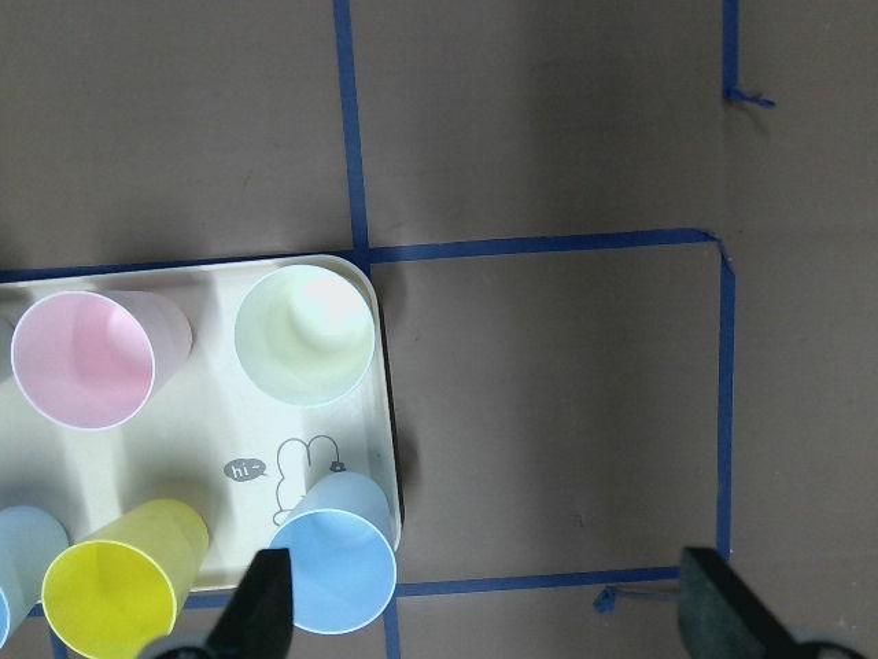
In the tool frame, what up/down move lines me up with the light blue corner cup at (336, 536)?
Down by 11.6 centimetres
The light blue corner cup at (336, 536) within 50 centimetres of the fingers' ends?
Yes
